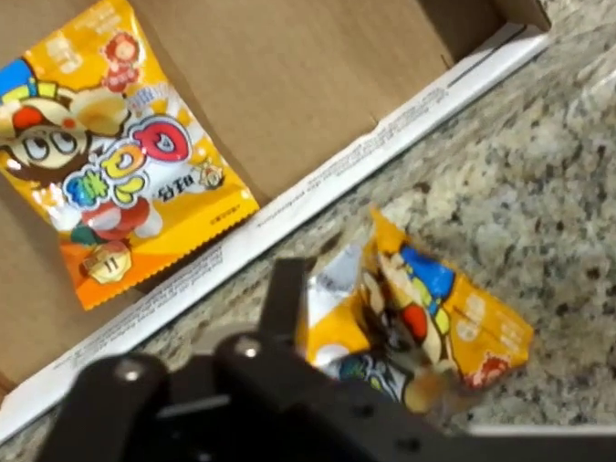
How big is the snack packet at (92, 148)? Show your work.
True span ≈ 11.1 cm
Endpoints: (27, 51), (171, 263)
Span in the image = sqrt((171 - 27)^2 + (263 - 51)^2) = 256 px
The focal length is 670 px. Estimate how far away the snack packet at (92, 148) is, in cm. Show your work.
Distance = focal length * true span / span in the image = 670 * 11.1 / 256 = 29.1 cm
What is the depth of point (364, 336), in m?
0.221
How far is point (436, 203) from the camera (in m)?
0.236
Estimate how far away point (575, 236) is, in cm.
24.7
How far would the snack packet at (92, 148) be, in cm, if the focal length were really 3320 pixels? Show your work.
Distance = focal length * true span / span in the image = 3320 * 11.1 / 256 = 144.0 cm
